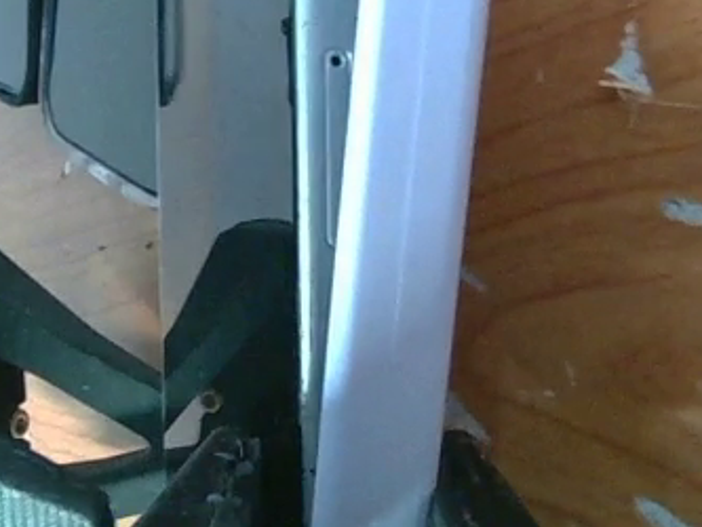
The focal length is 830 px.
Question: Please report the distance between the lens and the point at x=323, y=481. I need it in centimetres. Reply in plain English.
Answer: In this image, the depth of the point at x=323, y=481 is roughly 7.7 centimetres.

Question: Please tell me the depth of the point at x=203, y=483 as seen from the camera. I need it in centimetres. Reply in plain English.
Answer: From the viewpoint of this photo, the point at x=203, y=483 is 7.8 centimetres away.

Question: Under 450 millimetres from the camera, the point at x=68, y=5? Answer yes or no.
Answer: yes

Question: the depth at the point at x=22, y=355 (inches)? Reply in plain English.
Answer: In camera coordinates, the point at x=22, y=355 has a depth of 6.5 inches.

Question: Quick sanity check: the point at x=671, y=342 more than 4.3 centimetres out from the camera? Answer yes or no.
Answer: yes

